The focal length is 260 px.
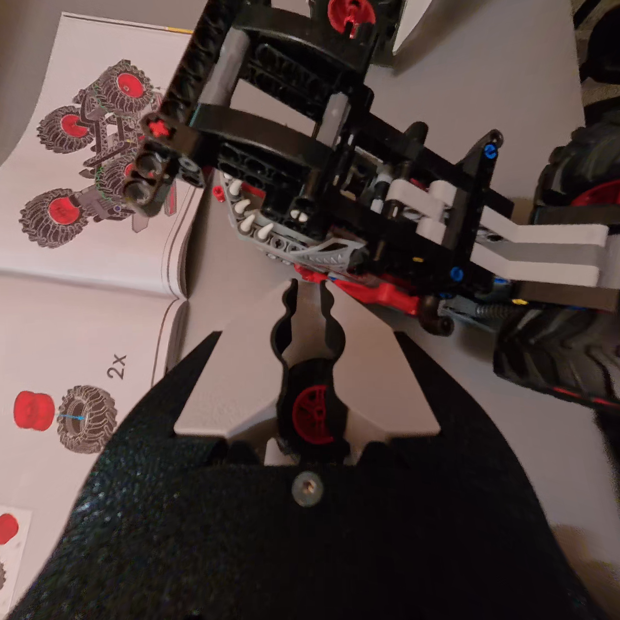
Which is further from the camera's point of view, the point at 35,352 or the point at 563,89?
the point at 563,89

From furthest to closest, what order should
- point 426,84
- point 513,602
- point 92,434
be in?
point 426,84 > point 92,434 > point 513,602

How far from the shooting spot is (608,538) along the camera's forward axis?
152mm

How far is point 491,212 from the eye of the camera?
10.3 cm

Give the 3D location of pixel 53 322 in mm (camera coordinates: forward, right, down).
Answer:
(154, -152, 8)

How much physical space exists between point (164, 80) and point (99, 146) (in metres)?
0.07

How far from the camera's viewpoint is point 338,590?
0.04 m

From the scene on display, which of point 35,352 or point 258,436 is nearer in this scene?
point 258,436

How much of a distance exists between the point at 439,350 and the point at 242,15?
0.570 feet

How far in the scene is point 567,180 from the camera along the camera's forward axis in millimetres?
101

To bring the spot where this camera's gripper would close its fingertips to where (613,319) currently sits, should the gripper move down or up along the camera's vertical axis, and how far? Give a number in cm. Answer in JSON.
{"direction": "down", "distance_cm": 1.7}

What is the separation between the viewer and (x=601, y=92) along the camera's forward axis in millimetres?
366

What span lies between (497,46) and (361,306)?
0.23 m

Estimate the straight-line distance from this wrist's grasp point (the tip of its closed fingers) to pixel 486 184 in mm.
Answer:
92

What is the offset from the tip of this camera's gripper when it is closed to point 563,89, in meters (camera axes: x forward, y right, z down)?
(0.031, 0.179, -0.141)

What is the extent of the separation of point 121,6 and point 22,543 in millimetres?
353

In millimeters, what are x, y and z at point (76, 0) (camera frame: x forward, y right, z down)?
(187, -168, -223)

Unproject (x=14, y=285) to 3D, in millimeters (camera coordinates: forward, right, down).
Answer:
(158, -180, -15)

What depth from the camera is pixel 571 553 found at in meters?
0.15

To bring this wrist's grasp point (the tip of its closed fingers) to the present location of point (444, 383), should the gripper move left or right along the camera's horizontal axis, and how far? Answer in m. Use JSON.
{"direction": "right", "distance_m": 0.039}

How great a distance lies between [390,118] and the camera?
0.18 meters

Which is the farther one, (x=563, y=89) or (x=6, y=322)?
(x=563, y=89)

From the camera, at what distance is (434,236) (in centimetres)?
9.8

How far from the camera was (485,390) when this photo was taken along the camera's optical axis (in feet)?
0.53

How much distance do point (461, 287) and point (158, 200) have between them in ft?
0.36

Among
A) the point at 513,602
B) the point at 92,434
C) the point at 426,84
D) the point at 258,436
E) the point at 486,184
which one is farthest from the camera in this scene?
the point at 426,84

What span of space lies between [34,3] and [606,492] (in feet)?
1.64
